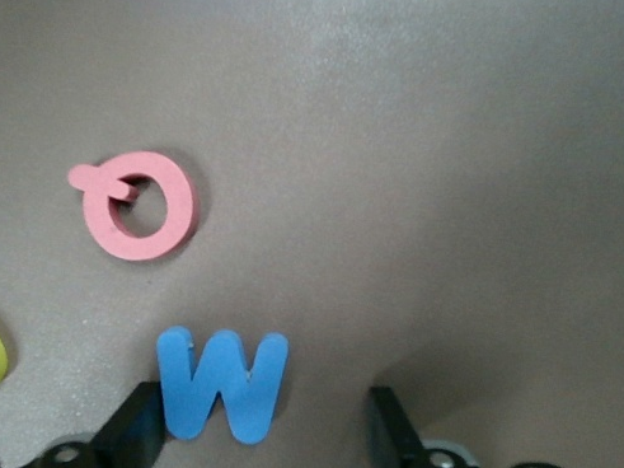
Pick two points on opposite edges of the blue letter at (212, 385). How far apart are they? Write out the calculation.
Real size ≈ 3.5 cm
Endpoints: (160, 381), (278, 390)
Apparent size = √((278 − 160)² + (390 − 381)²) = 118 px
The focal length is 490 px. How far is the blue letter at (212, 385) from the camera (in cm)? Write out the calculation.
Distance from the camera = focal length × real size ÷ apparent size = 490 × 3.5 ÷ 118 = 14.5 cm
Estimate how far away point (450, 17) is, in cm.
14.7
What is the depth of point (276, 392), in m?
0.142
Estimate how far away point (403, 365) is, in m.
0.148
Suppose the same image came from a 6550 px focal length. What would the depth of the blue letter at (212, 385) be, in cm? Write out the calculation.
Distance from the camera = focal length × real size ÷ apparent size = 6550 × 3.5 ÷ 118 = 194.3 cm
